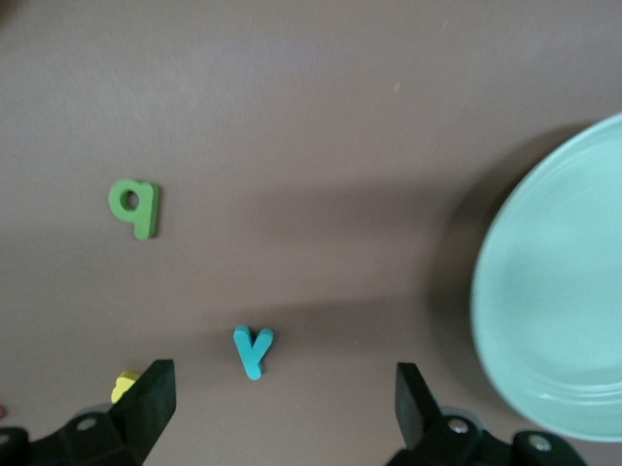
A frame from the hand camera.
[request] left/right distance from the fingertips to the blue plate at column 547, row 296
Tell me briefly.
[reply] I'd say 6.1 in right.
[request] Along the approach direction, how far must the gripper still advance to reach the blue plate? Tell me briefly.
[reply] 2.6 in ahead.
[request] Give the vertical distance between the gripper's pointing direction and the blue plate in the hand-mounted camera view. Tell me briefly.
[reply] You need 0.6 in up.
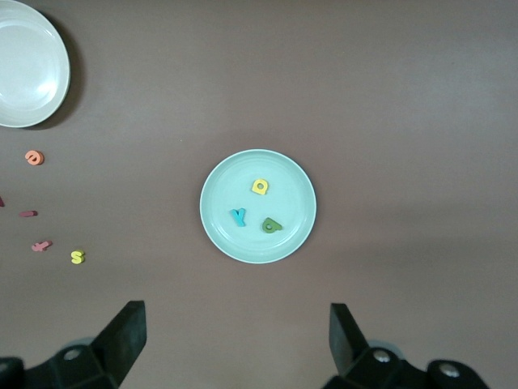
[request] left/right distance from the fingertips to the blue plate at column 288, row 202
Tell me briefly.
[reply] I'd say 2.5 in right.
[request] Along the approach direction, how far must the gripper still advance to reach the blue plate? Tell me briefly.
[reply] 15.4 in ahead.
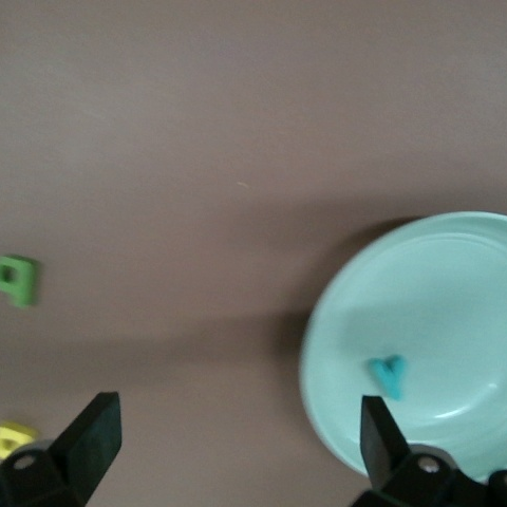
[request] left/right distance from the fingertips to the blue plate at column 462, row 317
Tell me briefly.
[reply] I'd say 5.7 in right.
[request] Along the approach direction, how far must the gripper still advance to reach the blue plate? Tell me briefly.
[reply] 4.6 in ahead.
